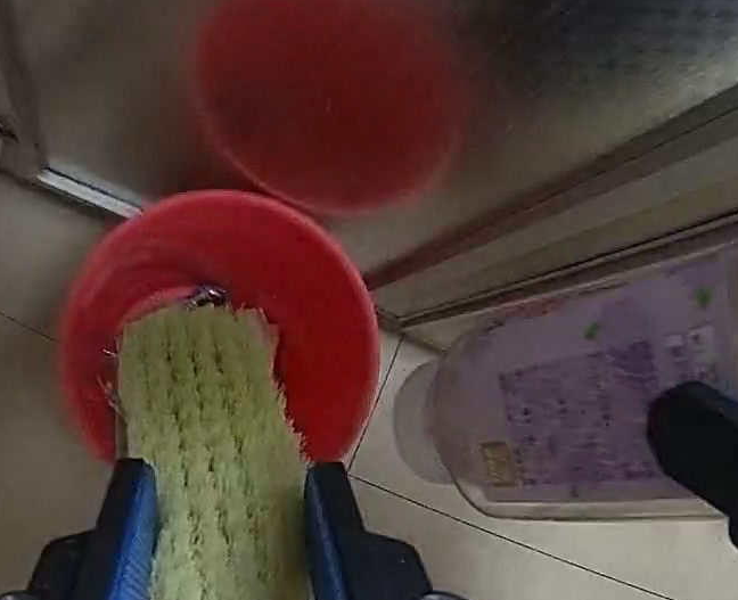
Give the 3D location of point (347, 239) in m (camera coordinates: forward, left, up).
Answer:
(0.504, 0.015, 0.043)

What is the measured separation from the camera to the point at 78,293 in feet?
1.31

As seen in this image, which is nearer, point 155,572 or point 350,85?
point 155,572

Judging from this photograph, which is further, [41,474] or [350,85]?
[41,474]

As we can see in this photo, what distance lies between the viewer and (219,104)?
360 millimetres

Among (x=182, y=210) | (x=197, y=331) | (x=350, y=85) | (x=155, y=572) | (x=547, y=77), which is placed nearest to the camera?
(x=155, y=572)

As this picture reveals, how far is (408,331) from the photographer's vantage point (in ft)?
2.34

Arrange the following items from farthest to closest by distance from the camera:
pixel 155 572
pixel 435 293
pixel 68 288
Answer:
pixel 68 288, pixel 435 293, pixel 155 572

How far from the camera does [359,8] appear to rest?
247mm

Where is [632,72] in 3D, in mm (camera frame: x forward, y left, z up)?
(228, -97, 79)

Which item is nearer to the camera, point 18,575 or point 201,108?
point 201,108

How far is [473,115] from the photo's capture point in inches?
11.59

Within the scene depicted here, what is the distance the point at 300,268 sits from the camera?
51.2 cm

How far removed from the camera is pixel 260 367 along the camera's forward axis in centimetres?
14.4

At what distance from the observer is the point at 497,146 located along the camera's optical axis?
0.31 m

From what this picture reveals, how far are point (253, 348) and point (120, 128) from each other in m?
0.34

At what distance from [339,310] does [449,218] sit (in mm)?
131

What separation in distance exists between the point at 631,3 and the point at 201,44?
0.20m

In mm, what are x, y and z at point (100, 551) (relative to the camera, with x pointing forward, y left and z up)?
(84, 35, -34)

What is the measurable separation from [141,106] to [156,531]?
13.08 inches

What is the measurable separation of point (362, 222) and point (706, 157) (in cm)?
25.9

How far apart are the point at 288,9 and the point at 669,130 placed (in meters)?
0.16

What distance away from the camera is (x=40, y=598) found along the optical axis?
73 millimetres
